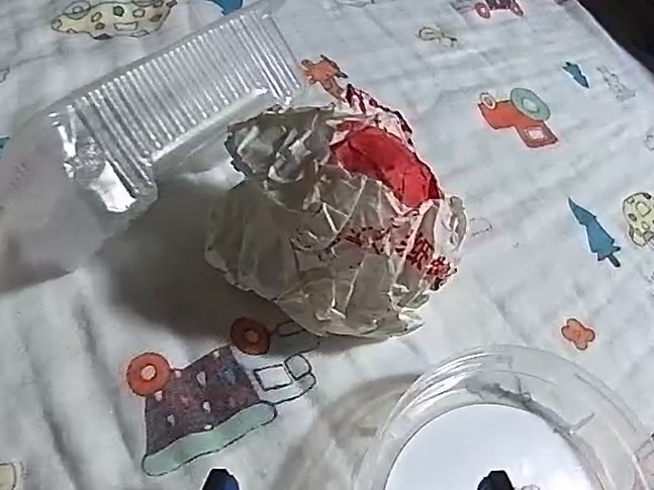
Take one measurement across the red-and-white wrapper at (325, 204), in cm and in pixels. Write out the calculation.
Actual size ~ 6.1 cm
Edges: (226, 143), (447, 280)
Size in pixels = sqrt((447 - 226)**2 + (280 - 143)**2) = 260 px
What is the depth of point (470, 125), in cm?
23.4
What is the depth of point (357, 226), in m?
0.128
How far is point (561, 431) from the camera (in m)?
0.177
